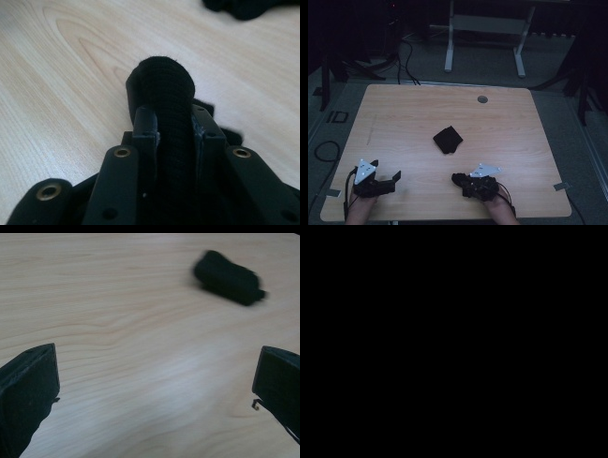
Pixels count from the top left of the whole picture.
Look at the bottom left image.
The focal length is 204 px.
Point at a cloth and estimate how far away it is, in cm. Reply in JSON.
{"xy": [229, 277], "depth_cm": 24.5}
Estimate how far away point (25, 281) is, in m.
0.236
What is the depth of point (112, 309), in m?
0.215
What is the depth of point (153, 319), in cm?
21.1
